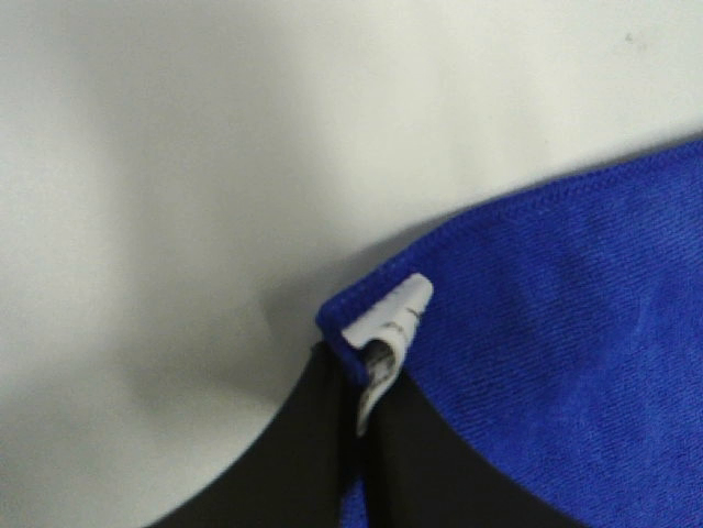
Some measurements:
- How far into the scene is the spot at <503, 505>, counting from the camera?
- Its depth is about 6.2 centimeters.
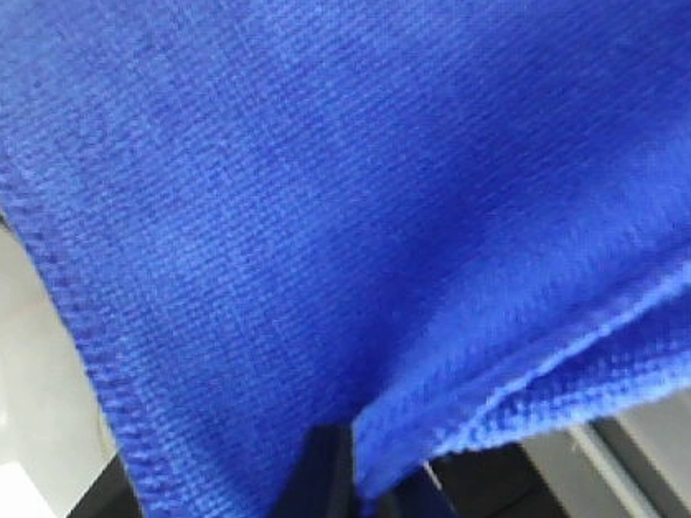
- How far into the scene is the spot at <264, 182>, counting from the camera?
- Its depth is about 13.9 centimeters.
